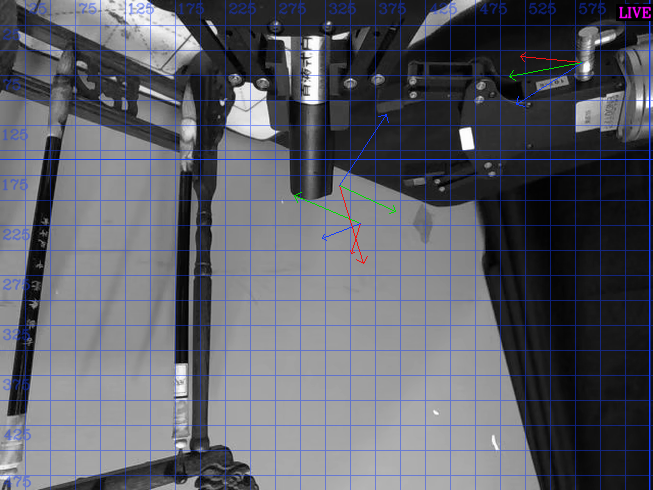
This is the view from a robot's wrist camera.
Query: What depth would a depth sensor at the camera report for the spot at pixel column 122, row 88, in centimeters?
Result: The depth is 29 cm.
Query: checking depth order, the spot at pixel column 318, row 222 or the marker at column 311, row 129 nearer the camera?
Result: The closer one is the marker at column 311, row 129.
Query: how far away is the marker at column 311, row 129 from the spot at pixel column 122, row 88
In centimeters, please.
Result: Roughly 20 cm in a straight line.
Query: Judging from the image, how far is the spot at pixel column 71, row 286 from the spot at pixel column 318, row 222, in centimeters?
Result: About 31 cm.
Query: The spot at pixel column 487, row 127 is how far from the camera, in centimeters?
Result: 27 cm.
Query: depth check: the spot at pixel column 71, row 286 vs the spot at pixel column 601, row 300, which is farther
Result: The spot at pixel column 601, row 300 is further.
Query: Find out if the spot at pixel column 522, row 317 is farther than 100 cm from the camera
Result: No.
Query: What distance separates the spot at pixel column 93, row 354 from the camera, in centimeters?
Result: The spot at pixel column 93, row 354 sits about 32 cm away.
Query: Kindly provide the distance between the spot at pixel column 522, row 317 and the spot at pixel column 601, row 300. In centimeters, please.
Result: My estimate is 14 cm.
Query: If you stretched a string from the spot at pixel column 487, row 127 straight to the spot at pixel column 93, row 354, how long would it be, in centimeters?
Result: roughly 35 cm
